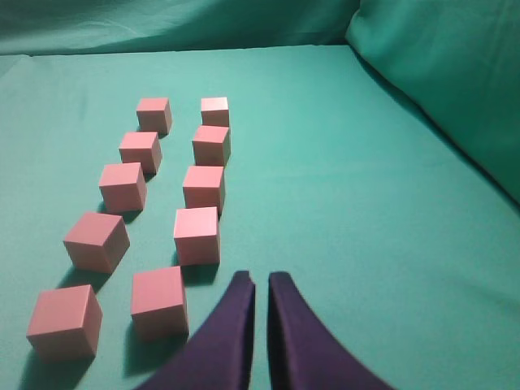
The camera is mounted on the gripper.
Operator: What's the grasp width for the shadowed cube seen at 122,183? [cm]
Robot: 3.6 centimetres
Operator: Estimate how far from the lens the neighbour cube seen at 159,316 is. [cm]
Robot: 23.0 centimetres
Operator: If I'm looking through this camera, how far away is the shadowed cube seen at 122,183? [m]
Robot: 0.323 metres
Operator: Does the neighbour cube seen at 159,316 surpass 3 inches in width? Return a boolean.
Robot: False
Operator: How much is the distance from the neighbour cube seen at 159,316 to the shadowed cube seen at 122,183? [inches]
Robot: 5.2 inches
